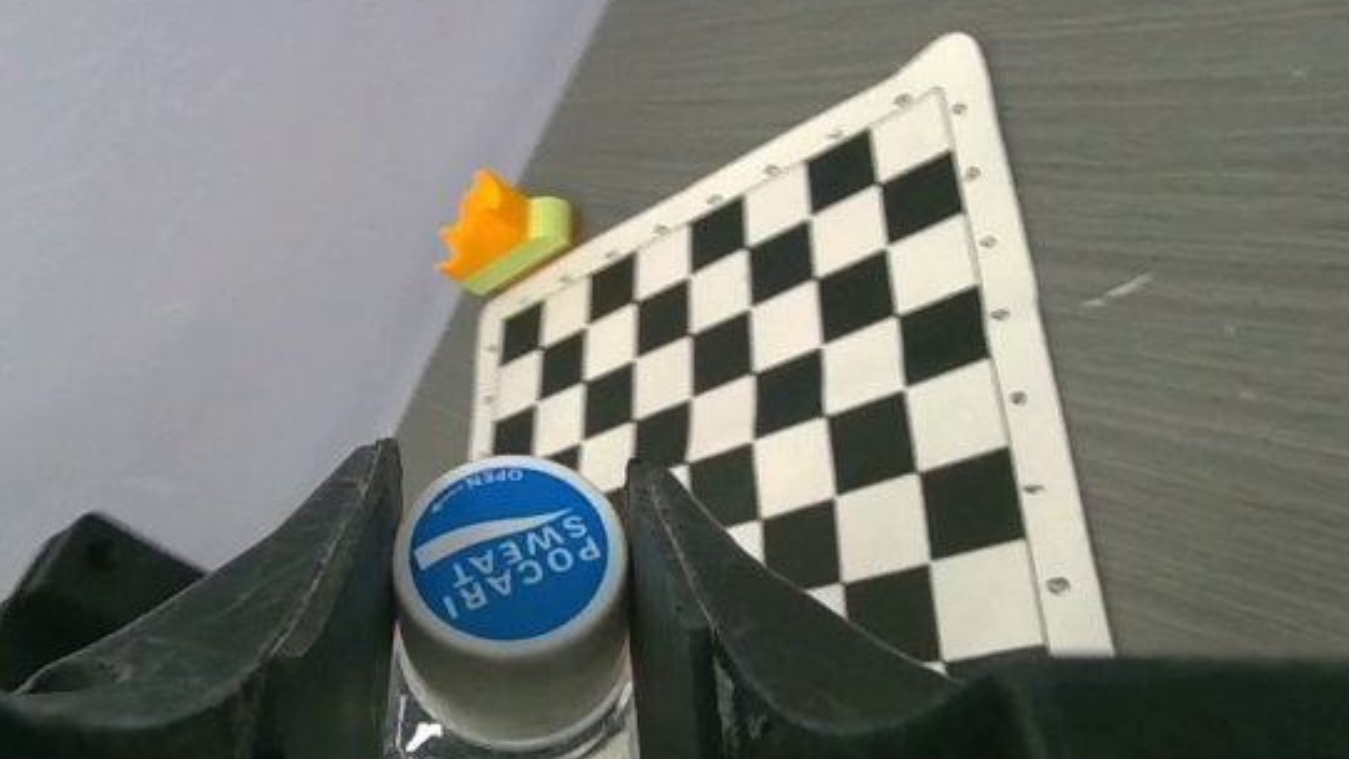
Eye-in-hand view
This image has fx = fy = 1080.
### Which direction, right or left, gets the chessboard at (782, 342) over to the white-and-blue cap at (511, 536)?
left

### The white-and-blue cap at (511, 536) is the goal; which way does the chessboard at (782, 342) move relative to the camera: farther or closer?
closer

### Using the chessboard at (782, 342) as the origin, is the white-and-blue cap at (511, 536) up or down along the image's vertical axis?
down

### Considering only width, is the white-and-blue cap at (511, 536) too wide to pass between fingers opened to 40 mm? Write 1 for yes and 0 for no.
0

